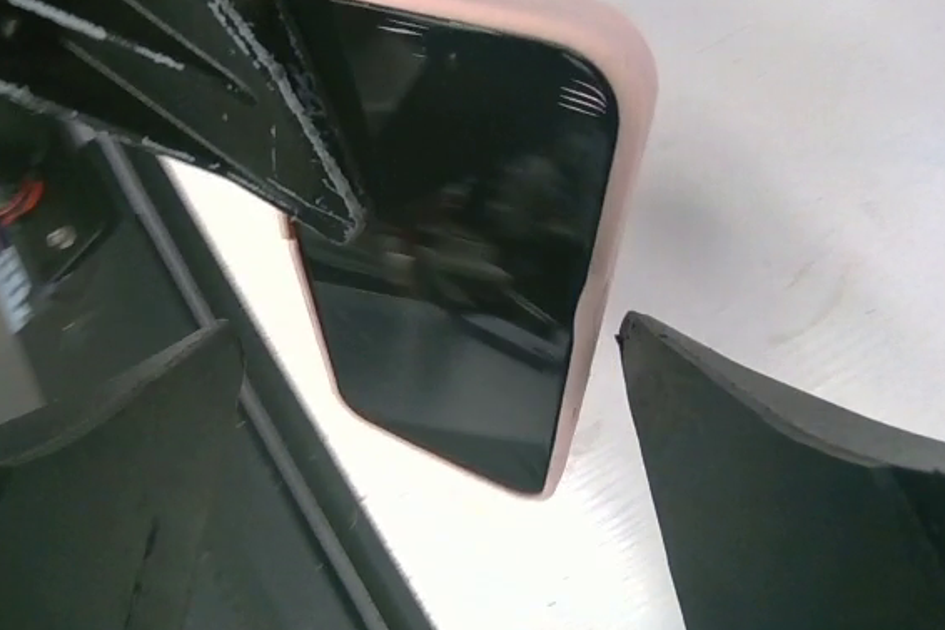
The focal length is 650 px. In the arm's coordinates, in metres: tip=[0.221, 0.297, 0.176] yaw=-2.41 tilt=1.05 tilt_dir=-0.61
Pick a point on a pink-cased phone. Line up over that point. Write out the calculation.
Pink-cased phone: at (566, 20)
Where the gripper would land: (431, 333)
Offset right in the picture ~ 0.044 m
Offset up in the picture ~ 0.041 m
Picture right, in the arm's axes = (cos(yaw), sin(yaw)) = (cos(-2.41), sin(-2.41)) = (-0.744, -0.668)
Picture up, in the arm's axes = (-sin(yaw), cos(yaw)) = (0.668, -0.744)
Move = offset right * picture right + offset up * picture up = 0.044 * (-0.744, -0.668) + 0.041 * (0.668, -0.744) = (-0.005, -0.060) m
Goal = tip + move = (0.221, 0.297) + (-0.005, -0.060) = (0.216, 0.237) m
Length of the move = sqrt((-0.005)**2 + (-0.060)**2) = 0.060 m
Lined up before moving (within 0.02 m)? 0.060 >= 0.02, so no
